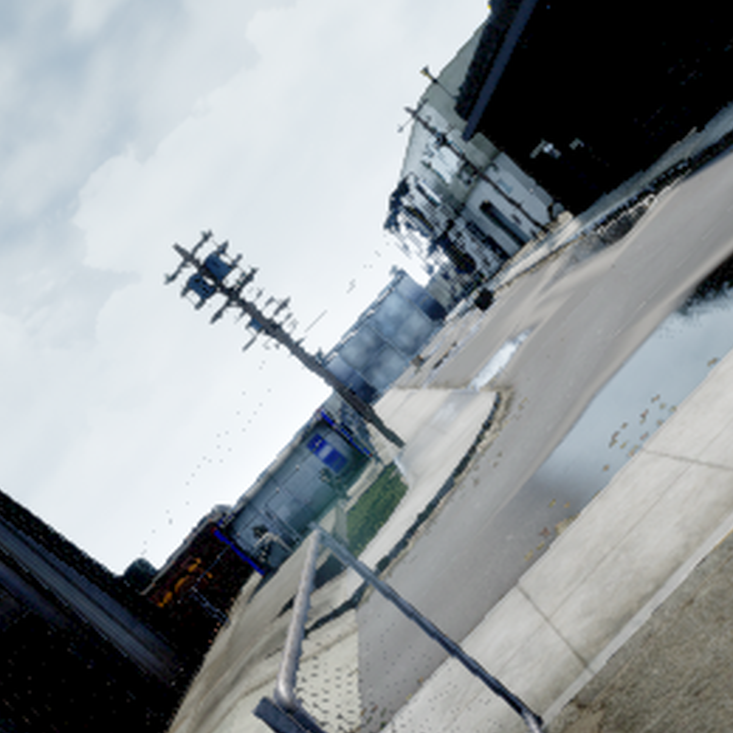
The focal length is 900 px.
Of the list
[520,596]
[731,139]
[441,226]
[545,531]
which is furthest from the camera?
[441,226]

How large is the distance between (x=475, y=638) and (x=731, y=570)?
12.0 ft

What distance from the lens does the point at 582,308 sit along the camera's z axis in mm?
21236

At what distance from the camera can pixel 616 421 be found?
11677 mm

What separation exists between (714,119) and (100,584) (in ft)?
70.0

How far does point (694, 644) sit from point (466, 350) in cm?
3446

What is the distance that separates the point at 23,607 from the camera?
68.3 ft

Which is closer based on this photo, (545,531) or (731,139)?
(545,531)

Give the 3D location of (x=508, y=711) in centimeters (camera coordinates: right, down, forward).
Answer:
(112, 278, 697)

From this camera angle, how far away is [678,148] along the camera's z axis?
27.7 m

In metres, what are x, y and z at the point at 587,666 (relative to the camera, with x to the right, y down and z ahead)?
(1.61, 2.23, 6.47)

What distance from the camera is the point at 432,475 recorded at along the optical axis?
1965 cm

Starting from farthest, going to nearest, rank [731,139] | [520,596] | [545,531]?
[731,139], [545,531], [520,596]

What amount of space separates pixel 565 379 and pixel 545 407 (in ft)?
2.57

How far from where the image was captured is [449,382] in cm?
3555

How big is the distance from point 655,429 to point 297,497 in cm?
2826

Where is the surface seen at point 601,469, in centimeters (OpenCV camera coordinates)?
(272, 127, 1061)

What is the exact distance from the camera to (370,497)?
86.7ft

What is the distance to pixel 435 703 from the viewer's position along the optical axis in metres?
8.48

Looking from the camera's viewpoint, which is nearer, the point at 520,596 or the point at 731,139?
the point at 520,596

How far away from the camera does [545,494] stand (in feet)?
38.6

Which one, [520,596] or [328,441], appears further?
[328,441]

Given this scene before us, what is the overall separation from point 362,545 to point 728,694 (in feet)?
53.3
